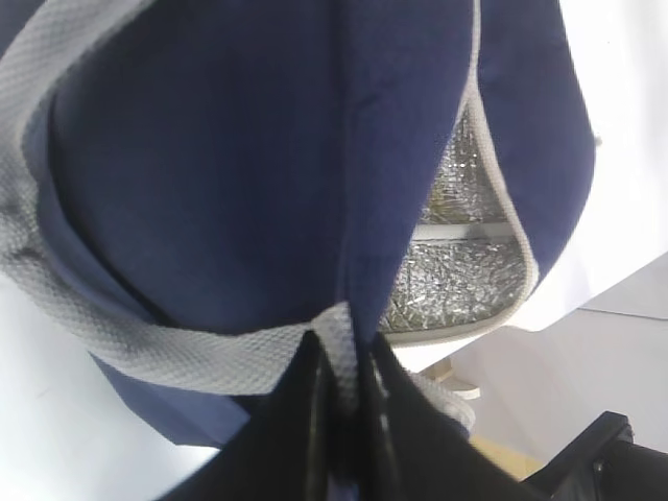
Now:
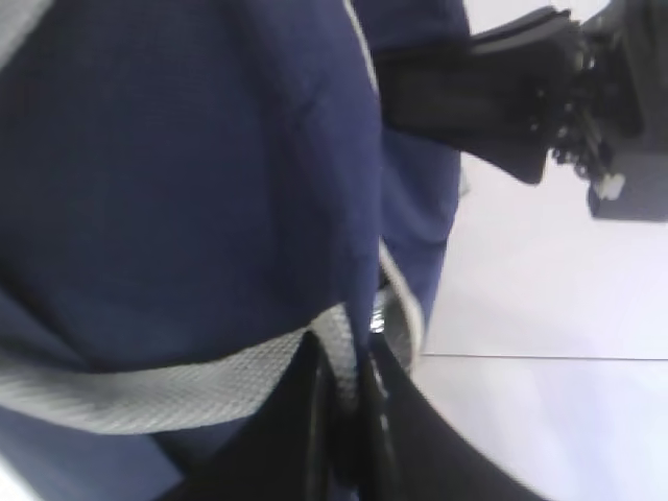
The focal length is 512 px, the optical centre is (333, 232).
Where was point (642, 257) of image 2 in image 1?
out of view
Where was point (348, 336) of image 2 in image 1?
moved
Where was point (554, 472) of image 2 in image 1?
out of view
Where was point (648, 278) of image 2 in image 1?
out of view
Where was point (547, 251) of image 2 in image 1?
out of view
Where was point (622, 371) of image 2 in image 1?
out of view
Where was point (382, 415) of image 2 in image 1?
on the gripper
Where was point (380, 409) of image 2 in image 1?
on the gripper
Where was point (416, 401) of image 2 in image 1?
on the gripper
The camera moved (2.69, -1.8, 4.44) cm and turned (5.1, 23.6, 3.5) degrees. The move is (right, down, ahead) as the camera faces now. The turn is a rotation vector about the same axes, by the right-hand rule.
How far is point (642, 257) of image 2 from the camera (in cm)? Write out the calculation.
In image 1: out of view, so can't triangulate
Depth by eye ≈ 71.8 cm
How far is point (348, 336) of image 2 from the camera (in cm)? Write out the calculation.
In image 1: it moved, so can't triangulate
Depth by eye ≈ 10.5 cm
